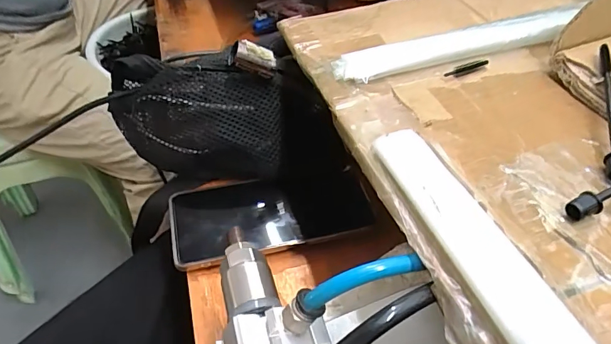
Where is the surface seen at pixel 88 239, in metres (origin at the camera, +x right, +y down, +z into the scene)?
(-0.654, 0.204, 1.318)

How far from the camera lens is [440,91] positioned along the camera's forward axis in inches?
11.07

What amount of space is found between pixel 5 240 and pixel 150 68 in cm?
85.5

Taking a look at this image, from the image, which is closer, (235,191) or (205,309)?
(205,309)

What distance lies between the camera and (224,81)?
35.6 centimetres

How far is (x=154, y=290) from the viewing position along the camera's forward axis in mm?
414

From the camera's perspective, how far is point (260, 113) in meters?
0.367

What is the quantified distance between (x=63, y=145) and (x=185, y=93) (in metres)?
0.523

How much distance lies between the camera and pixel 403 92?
28.2 centimetres

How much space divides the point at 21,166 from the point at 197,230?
2.227 ft

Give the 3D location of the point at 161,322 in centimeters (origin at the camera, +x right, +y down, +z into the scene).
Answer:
(-13.7, 14.3, 41.5)

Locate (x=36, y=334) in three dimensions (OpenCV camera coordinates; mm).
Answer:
(-244, 147, 395)

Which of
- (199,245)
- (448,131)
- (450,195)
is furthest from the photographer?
(199,245)

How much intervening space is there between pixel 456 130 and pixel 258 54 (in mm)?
165

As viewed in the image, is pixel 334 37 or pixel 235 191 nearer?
pixel 334 37

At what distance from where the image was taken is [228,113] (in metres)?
0.363

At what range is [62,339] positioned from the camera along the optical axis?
40.0cm

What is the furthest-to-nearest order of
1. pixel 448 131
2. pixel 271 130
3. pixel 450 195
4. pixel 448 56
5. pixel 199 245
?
pixel 271 130
pixel 199 245
pixel 448 56
pixel 448 131
pixel 450 195

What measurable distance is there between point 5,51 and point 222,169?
1.988 ft

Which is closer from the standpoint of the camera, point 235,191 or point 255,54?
point 255,54

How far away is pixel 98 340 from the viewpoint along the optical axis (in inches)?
16.02

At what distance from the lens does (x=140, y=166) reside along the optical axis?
80.3 centimetres

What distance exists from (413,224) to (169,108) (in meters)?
0.243
